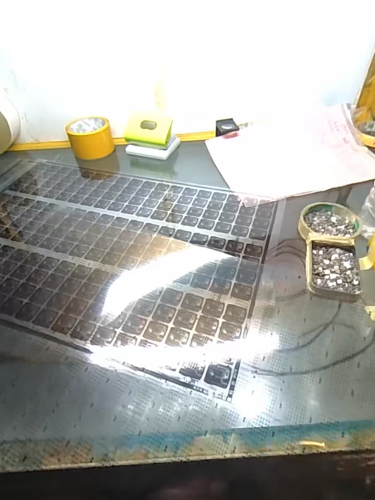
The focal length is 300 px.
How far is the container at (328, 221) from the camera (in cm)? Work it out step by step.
Edge pixels: (298, 223), (359, 220)
Physical span ≈ 9.2 cm
Span in pixels = √((359 - 298)² + (223 - 220)²) = 61 px
Depth = focal length × physical span / span in pixels = 300 × 9.2 / 61 = 45.2 cm
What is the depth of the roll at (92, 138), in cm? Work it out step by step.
Edge pixels: (68, 138), (113, 138)
Physical span ≈ 9.9 cm
Span in pixels = 113 - 68 = 45 px
Depth = focal length × physical span / span in pixels = 300 × 9.9 / 45 = 66.0 cm
